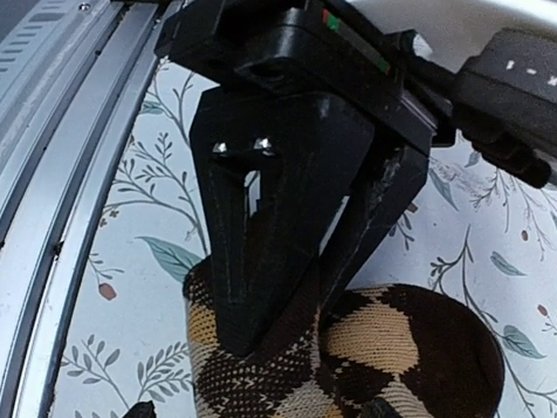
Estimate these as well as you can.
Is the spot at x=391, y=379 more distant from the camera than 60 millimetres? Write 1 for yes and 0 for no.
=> 1
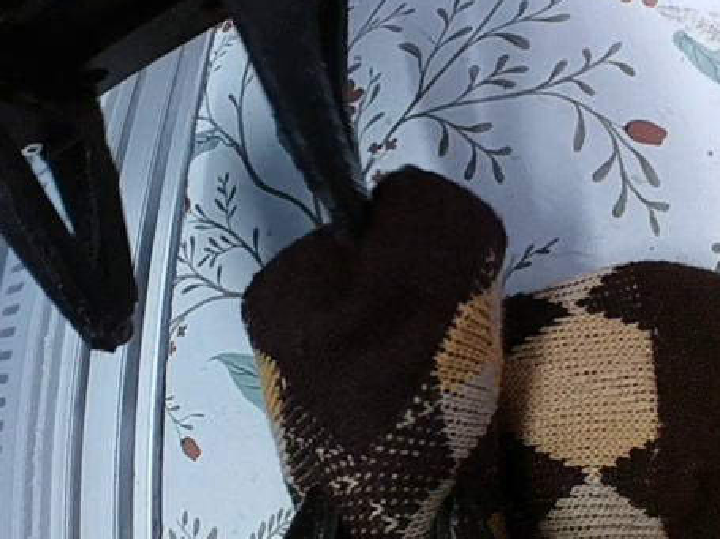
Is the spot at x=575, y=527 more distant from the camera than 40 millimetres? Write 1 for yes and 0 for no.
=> 1
